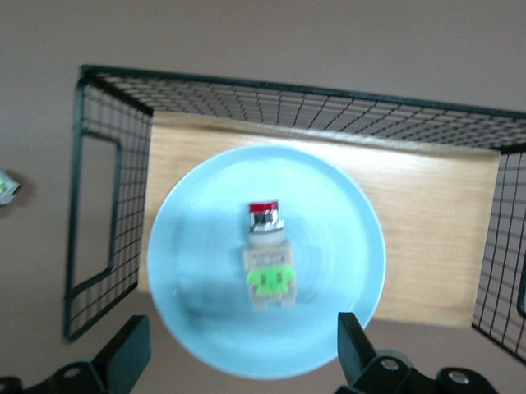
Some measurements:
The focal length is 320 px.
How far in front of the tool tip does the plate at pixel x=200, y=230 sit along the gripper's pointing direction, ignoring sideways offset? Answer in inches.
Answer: 4.0
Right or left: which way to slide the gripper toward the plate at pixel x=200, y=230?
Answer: left
